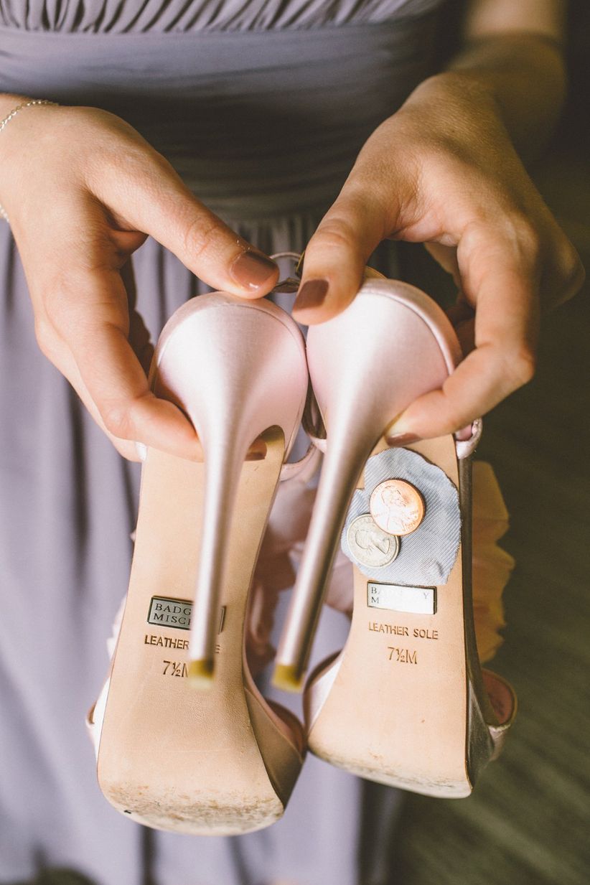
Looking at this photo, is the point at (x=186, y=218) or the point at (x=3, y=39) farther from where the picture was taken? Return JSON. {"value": "point at (x=3, y=39)"}
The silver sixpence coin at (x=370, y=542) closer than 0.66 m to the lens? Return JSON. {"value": true}
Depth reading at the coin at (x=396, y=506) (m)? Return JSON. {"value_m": 0.30}
